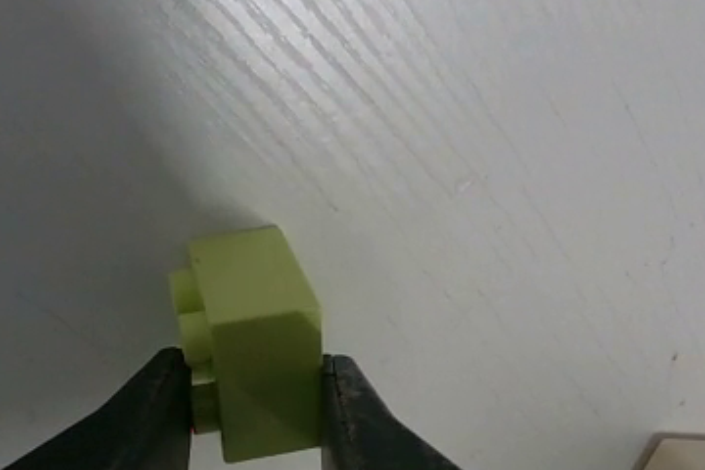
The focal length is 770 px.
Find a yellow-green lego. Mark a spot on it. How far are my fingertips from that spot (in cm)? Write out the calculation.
Where the fingertips would meet: pixel (257, 370), depth ≈ 14.9 cm
Yellow-green lego: pixel (245, 304), depth ≈ 13.1 cm
Ahead = object depth − fingertip depth = 13.1 − 14.9 = -1.8 cm
Right of the fingertips ≈ -0.1 cm
Down from the fingertips ≈ -1.3 cm
Total distance = √(ahead² + right² + down²) = √((-1.8)² + (-0.1)² + (-1.3)²) = 2.2 cm
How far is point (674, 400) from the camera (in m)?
0.219
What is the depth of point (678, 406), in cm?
22.1
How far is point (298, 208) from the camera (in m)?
0.157
